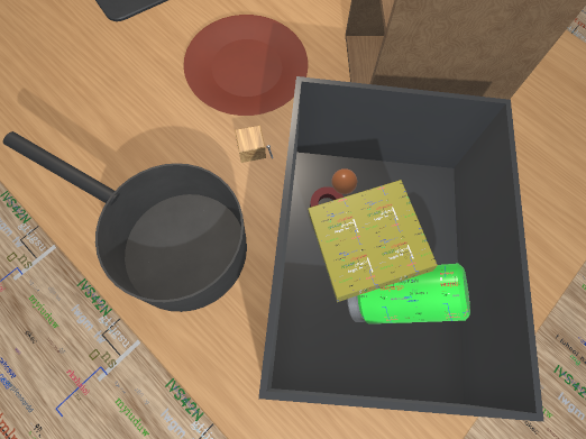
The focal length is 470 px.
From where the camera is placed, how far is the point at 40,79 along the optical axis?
87.2 centimetres

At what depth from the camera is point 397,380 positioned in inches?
28.25

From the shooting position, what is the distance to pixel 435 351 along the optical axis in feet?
2.397

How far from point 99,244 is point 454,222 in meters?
0.557

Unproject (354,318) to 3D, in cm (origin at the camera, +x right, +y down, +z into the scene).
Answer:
(8.3, 13.2, 64.4)

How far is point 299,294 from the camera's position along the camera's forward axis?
2.475ft

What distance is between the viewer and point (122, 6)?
3.010 ft

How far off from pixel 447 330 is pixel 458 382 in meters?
0.074

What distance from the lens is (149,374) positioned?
1350mm

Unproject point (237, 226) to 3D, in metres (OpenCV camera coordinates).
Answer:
(-0.090, 0.010, 0.787)

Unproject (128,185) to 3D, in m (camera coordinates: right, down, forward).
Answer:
(-0.237, -0.050, 0.697)

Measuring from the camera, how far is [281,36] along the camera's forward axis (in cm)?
90.0

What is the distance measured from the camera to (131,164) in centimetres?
82.2

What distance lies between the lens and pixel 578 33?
5.781 ft
